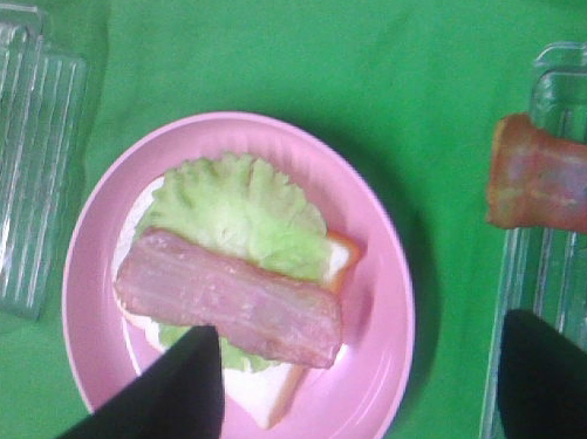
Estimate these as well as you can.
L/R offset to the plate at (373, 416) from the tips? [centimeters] Right 1.5 cm.
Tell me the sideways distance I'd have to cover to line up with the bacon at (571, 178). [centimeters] Right 11.1 cm.
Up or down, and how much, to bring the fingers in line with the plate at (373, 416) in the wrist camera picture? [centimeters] Down 13.5 cm.
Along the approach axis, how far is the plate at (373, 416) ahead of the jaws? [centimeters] 14.1 cm.
